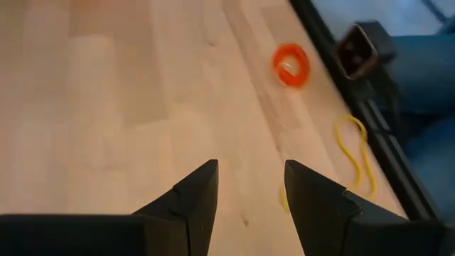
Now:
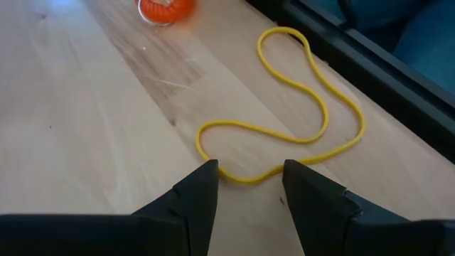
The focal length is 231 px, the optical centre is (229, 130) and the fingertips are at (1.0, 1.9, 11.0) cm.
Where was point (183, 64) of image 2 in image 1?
[291, 115]
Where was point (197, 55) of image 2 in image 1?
[300, 113]
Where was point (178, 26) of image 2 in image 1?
[293, 89]
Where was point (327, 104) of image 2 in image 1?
[362, 175]
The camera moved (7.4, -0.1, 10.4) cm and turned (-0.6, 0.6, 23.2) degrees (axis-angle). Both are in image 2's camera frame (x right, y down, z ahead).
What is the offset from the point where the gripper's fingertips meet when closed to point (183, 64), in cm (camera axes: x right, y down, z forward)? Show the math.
In image 1: (291, 115)
Lens distortion: small
Without the rotation = (291, 115) rotated by (0.6, -0.6, -23.2) degrees = (277, 90)
Disparity in x = 277 − 183 = 94 px
Pixels from centre = 277 − 229 = 48 px
Depth = (focal length × move right − pixels from centre × move ahead) ÷ disparity = (231 × 7.4 − 48 × 10.4) ÷ 94 = (1709.4 − 499.2) ÷ 94 = 1210.2 ÷ 94 = 12.9 cm
Right of the camera = (x − centre x) × depth ÷ focal length = (183 − 229) × 12.9 ÷ 231 = -2.6 cm
Down from the camera = (y − centre y) × depth ÷ focal length = (64 − 130) × 12.9 ÷ 231 = -3.7 cm
Offset = (right, down, depth) − fingertips = (-2.6, -3.7, 12.9) − (1.0, 1.9, 11.0) = (-3.6, -5.6, 1.9) cm
Between the fingers? no
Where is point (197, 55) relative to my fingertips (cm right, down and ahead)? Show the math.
In image 1: (300, 113)
Lens distortion: small
Without the rotation = (300, 113) rotated by (0.6, -0.6, -23.2) degrees = (285, 85)
Disparity in x = 285 − 197 = 88 px
Pixels from centre = 285 − 229 = 56 px
Depth = (focal length × move right − pixels from centre × move ahead) ÷ disparity = (231 × 7.4 − 56 × 10.4) ÷ 88 = (1709.4 − 582.4) ÷ 88 = 1127 ÷ 88 = 12.8 cm
Right of the camera = (x − centre x) × depth ÷ focal length = (197 − 229) × 12.8 ÷ 231 = -1.8 cm
Down from the camera = (y − centre y) × depth ÷ focal length = (55 − 130) × 12.8 ÷ 231 = -4.2 cm
Offset = (right, down, depth) − fingertips = (-1.8, -4.2, 12.8) − (1.0, 1.9, 11.0) = (-2.8, -6.1, 1.8) cm
Between the fingers? no
